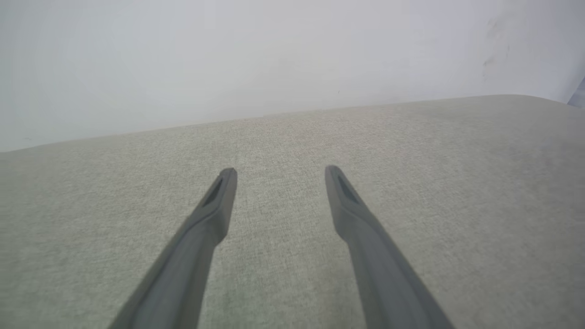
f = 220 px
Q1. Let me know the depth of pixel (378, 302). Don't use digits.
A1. six centimetres

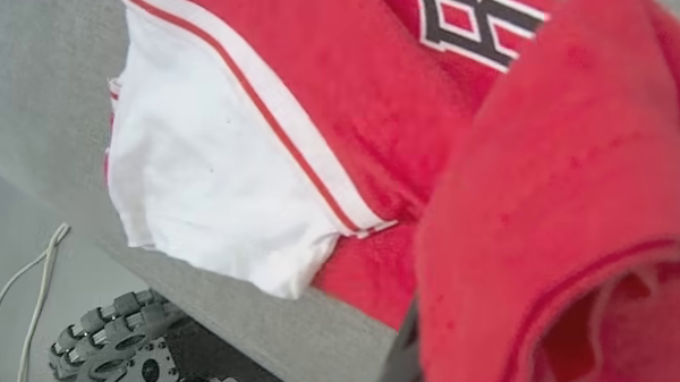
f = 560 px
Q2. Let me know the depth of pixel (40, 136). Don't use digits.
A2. thirty-eight centimetres

